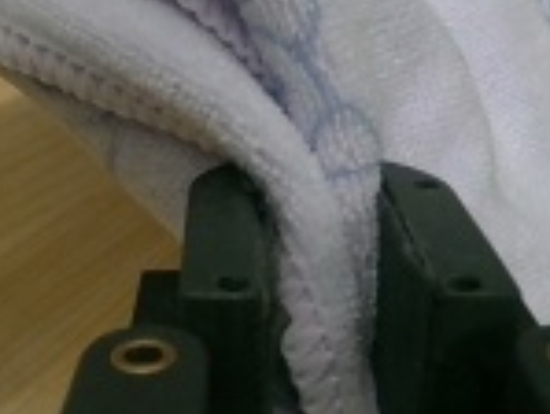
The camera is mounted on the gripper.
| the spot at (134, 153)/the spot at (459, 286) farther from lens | The spot at (134, 153). |
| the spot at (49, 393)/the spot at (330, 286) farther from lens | The spot at (49, 393). |
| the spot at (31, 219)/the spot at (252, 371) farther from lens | The spot at (31, 219). |
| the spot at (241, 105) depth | 91 mm. |
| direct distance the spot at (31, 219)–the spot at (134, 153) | 97 mm. |
